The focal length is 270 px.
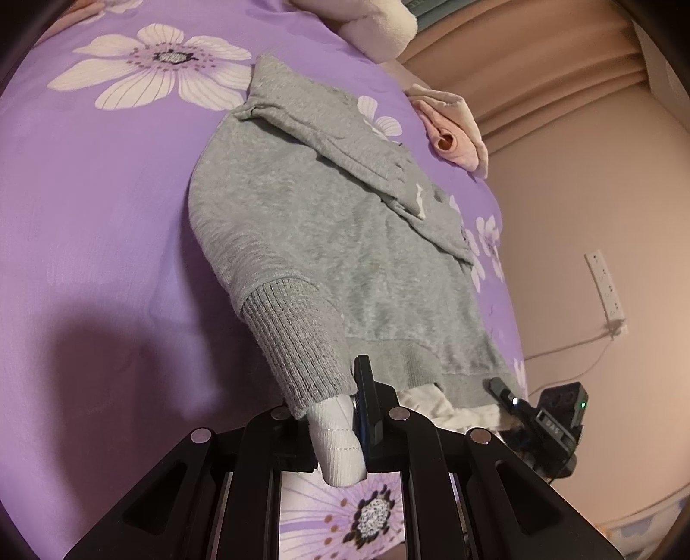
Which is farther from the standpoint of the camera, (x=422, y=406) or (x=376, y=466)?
(x=422, y=406)

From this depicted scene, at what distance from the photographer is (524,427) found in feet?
0.77

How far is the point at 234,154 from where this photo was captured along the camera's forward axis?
0.16 m

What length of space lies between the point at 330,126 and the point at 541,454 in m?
0.47

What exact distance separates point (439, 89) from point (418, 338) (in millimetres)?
1462

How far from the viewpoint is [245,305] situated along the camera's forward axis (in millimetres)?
88

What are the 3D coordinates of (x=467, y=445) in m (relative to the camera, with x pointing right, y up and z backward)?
(0.037, -0.045, -0.064)

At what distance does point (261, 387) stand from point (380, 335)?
3.73 inches

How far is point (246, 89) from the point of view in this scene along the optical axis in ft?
0.68

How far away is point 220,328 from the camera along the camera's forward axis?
124mm

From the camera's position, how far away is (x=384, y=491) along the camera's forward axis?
154 millimetres

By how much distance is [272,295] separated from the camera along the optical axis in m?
0.09

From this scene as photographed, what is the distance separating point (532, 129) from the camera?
3.616 ft

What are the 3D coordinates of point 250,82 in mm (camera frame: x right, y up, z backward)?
(-105, 239, -213)

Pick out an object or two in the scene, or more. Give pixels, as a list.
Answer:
- purple floral bedsheet (108, 207)

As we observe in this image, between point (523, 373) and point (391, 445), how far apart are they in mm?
738

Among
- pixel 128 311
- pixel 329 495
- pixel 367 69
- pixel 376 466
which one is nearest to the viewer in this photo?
pixel 376 466

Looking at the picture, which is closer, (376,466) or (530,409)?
(376,466)
